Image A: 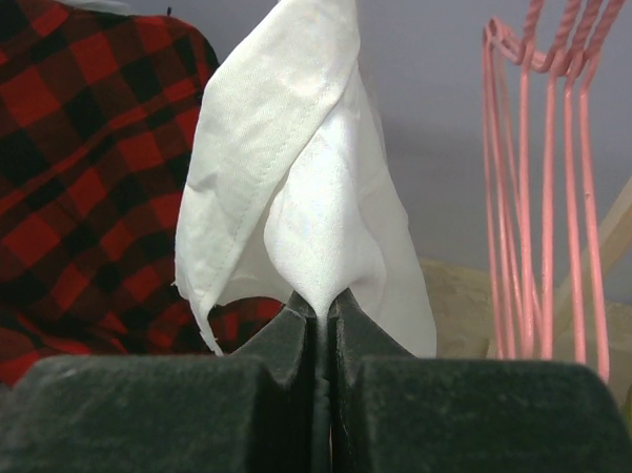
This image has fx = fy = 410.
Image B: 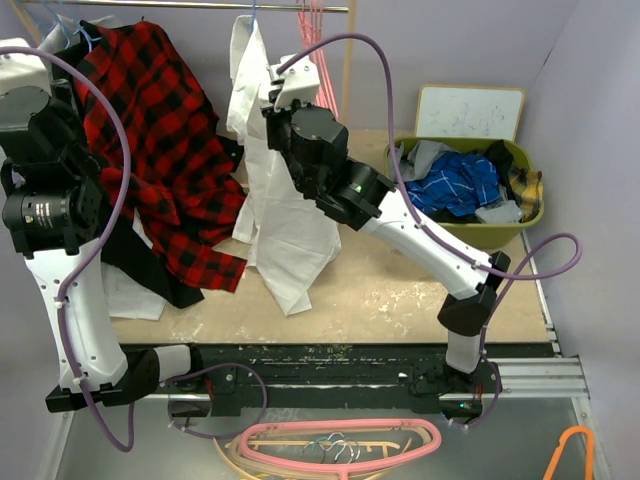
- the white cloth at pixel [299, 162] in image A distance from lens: 124 millimeters
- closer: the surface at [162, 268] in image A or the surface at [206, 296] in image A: the surface at [206, 296] in image A
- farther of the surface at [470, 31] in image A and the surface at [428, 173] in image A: the surface at [428, 173] in image A
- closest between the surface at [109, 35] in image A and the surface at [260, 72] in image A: the surface at [260, 72] in image A
